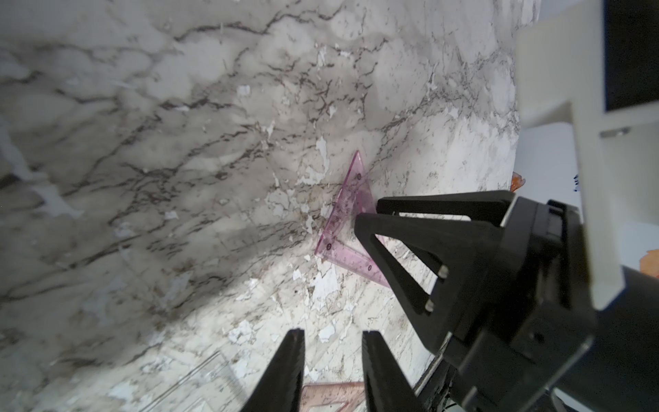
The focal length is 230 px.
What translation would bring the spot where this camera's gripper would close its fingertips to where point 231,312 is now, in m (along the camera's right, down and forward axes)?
(-0.050, -0.003, 0.018)

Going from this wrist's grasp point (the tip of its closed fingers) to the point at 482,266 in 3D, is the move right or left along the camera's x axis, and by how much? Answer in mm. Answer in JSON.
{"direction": "right", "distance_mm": 59}

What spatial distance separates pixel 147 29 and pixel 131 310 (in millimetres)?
92

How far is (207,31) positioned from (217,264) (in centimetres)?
8.8

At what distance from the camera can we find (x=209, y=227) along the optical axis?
0.099 meters

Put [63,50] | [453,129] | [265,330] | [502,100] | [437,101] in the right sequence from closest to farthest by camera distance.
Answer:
[63,50] → [265,330] → [437,101] → [453,129] → [502,100]

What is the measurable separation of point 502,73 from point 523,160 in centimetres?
26.6

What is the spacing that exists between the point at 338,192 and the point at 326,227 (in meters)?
0.022

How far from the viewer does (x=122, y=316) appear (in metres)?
0.085

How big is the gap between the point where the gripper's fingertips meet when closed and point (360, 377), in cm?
14.7

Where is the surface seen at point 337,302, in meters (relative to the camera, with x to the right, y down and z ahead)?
(0.004, 0.063, 0.167)

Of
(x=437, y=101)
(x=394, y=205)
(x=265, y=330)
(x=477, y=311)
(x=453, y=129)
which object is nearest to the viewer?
(x=477, y=311)

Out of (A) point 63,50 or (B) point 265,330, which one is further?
(B) point 265,330

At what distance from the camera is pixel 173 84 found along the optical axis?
82 mm

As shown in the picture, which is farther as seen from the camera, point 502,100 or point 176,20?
point 502,100

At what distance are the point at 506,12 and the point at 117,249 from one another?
0.425 m

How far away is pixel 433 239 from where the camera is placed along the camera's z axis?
0.111 m

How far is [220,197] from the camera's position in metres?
0.100

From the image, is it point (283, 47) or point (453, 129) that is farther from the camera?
point (453, 129)

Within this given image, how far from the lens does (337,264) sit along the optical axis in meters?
0.159

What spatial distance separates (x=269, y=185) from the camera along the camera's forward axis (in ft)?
0.376

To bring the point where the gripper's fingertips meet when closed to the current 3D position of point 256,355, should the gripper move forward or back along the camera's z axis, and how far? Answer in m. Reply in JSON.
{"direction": "forward", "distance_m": 0.033}

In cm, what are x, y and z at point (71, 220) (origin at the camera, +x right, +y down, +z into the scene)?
(-8.1, 0.3, 7.2)

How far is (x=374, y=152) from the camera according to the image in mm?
164

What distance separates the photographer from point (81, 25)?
0.217 ft

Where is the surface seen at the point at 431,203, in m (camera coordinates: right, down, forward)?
(0.066, -0.004, 0.153)

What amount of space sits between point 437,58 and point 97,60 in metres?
0.217
